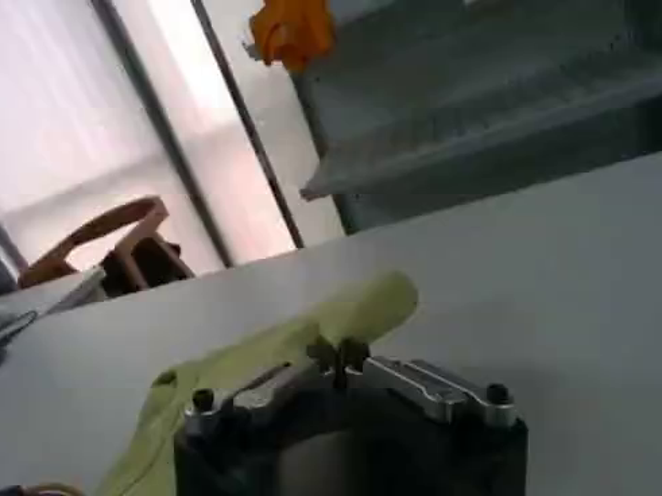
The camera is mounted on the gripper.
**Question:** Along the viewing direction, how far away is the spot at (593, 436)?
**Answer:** 230 mm

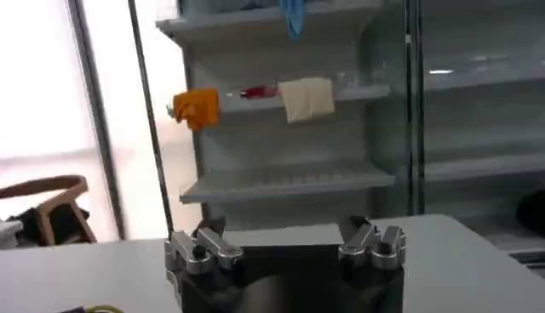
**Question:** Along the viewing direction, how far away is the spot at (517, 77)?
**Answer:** 1113 mm

